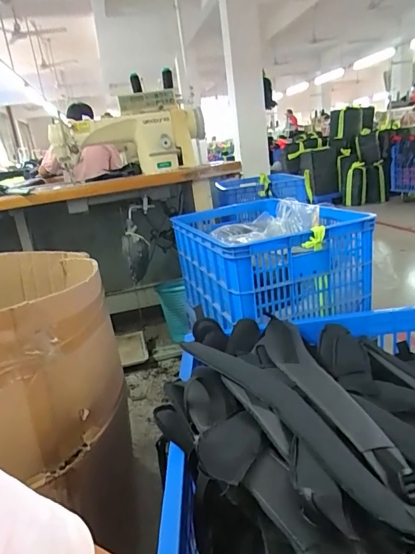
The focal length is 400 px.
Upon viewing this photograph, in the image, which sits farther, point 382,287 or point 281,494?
point 382,287

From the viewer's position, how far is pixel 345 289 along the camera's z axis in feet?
3.439

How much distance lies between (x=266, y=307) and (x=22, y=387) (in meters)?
0.583

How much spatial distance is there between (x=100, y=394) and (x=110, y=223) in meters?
1.193

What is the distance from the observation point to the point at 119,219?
1768 mm

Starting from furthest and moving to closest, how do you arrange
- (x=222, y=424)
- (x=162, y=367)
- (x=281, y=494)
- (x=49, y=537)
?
(x=162, y=367) → (x=222, y=424) → (x=281, y=494) → (x=49, y=537)

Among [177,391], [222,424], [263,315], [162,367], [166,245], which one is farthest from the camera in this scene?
[166,245]

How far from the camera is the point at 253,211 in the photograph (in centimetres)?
144.7

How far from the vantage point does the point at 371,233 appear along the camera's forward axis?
3.270ft

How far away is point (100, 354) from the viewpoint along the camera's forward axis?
2.262 feet

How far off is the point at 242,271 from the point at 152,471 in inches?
24.20

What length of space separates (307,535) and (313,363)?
335mm

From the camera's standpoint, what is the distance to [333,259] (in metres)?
1.023

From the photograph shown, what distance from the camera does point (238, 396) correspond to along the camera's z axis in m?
0.577

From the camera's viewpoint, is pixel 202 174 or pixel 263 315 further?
pixel 202 174

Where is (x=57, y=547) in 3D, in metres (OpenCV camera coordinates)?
(-0.100, 0.180, 0.267)

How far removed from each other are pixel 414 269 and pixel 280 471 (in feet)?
7.821

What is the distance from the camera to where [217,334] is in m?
0.896

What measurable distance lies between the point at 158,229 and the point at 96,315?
3.682 feet

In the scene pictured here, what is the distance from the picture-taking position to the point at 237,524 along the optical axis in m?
0.520

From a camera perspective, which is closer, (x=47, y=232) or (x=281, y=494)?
(x=281, y=494)

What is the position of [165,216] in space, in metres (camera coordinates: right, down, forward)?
(-0.184, -0.265, 1.751)

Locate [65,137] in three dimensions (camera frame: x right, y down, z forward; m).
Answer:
(-0.515, -0.508, 1.451)
